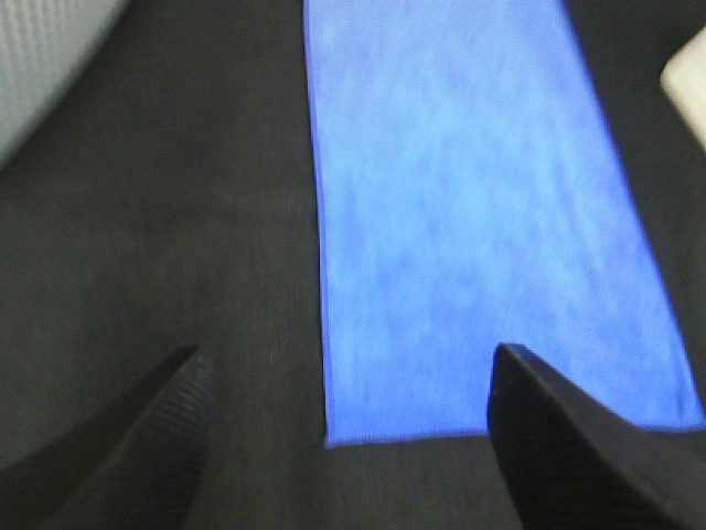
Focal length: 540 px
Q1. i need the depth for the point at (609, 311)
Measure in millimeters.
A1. About 474 mm

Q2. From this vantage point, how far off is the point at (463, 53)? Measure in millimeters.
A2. About 554 mm

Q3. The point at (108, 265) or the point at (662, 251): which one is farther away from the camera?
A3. The point at (662, 251)

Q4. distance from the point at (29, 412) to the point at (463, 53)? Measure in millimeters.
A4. About 478 mm

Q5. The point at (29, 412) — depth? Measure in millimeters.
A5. About 283 mm

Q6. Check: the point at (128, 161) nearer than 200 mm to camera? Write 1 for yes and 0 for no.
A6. 0

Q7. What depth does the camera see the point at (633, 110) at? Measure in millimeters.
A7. About 626 mm

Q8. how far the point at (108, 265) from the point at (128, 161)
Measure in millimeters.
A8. About 76 mm

